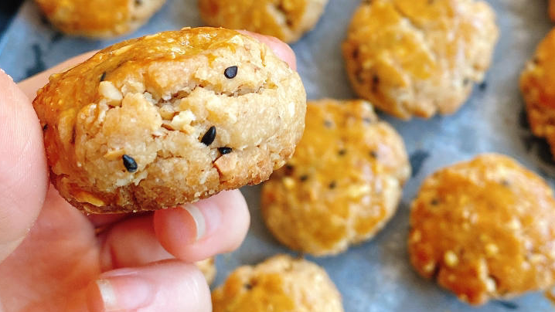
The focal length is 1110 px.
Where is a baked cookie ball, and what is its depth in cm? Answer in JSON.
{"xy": [168, 120], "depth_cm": 16.9}
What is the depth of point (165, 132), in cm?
16.8
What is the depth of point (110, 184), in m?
0.170
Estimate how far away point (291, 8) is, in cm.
29.5
